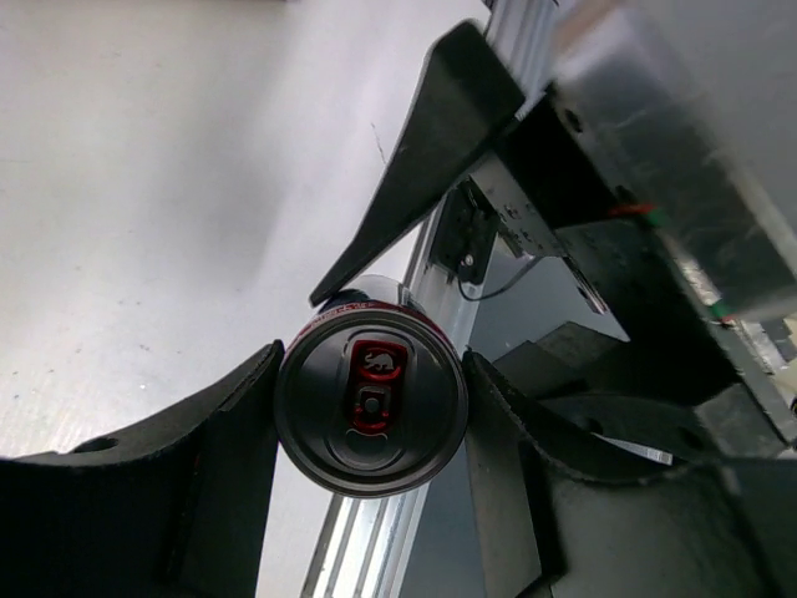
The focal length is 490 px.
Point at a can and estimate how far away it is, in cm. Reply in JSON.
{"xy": [371, 395], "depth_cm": 12.7}
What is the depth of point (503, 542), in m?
0.094
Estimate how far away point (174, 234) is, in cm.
33.3
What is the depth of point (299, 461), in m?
0.128
